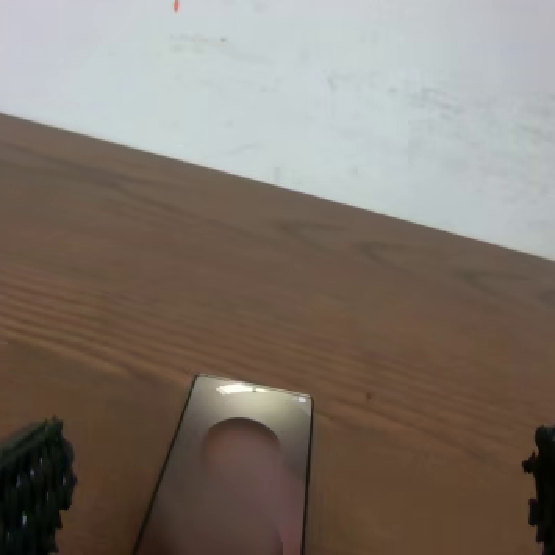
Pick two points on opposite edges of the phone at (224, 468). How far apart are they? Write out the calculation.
Physical size ≈ 7.9 cm
Endpoints: (164, 464), (308, 474)
Size in the image = √((308 − 164)² + (474 − 464)²) = 144 px
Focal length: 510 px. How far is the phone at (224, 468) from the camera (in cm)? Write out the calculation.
Depth = focal length × physical size / size in the image = 510 × 7.9 / 144 = 28.0 cm
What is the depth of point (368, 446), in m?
0.32
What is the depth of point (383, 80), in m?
0.55
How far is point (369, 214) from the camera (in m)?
0.61
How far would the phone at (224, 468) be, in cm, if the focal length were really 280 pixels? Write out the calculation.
Depth = focal length × physical size / size in the image = 280 × 7.9 / 144 = 15.4 cm
